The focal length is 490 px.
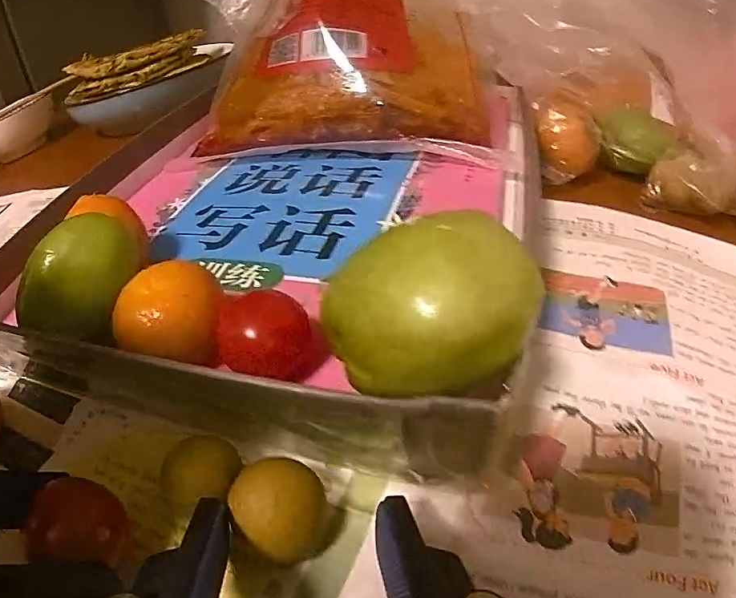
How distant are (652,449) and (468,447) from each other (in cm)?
7.3

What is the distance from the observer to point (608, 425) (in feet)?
0.463

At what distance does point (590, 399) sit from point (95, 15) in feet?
4.127

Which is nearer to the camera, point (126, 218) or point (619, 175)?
point (126, 218)

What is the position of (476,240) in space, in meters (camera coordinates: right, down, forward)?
(0.022, -0.012, 0.099)

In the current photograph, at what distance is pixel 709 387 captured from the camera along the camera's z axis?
149mm

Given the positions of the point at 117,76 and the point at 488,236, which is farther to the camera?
the point at 117,76

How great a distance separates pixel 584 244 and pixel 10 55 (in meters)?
1.036

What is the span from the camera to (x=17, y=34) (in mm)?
695

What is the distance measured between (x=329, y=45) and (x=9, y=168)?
40.5cm

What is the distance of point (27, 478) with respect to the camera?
10.9 cm

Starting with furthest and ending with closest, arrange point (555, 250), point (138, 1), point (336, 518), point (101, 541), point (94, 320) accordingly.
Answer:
point (138, 1)
point (555, 250)
point (94, 320)
point (336, 518)
point (101, 541)

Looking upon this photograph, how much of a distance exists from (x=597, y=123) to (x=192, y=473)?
0.269 metres

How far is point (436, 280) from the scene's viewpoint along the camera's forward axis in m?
0.095

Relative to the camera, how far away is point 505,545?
0.375 feet

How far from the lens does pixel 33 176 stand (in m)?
0.381

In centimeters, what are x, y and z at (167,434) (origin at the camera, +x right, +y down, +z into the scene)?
(-6.5, 4.3, 14.7)

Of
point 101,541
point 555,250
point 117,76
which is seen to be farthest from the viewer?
point 117,76

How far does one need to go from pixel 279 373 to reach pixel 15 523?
3.66 inches

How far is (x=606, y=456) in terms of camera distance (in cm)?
13.3

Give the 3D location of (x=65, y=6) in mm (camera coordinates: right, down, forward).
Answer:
(-624, -694, 800)

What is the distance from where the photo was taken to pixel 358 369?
104 millimetres
